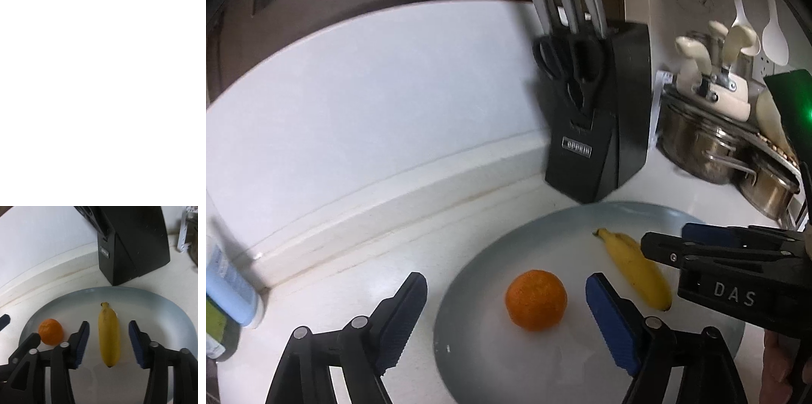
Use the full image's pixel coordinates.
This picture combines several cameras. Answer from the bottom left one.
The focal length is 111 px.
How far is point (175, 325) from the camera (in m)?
0.146
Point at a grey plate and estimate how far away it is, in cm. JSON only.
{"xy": [175, 314], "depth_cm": 15.1}
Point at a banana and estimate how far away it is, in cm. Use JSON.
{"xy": [109, 337], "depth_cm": 14.2}
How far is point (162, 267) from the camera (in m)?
0.256
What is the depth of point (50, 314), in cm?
20.0
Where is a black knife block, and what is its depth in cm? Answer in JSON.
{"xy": [134, 234], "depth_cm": 15.9}
